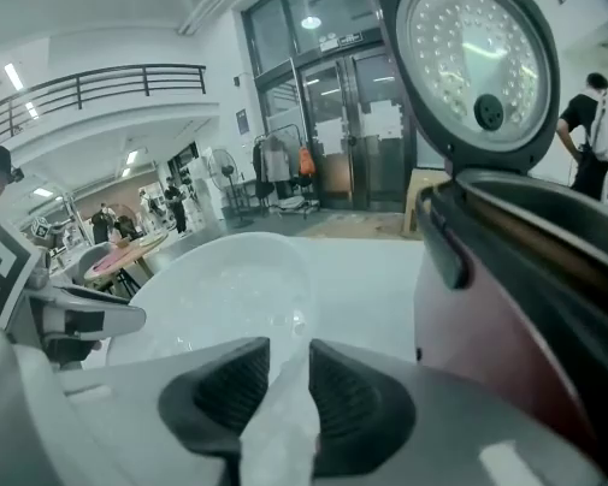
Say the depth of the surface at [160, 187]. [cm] Close to 517.9 cm.
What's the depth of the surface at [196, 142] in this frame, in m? Approximately 4.106 m.
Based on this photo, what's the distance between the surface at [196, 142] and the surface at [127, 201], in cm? I get 302.4 cm.
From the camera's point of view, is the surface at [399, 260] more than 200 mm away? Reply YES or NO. YES
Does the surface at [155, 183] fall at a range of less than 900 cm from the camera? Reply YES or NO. YES
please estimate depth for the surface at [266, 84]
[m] I'd estimate 2.745 m.
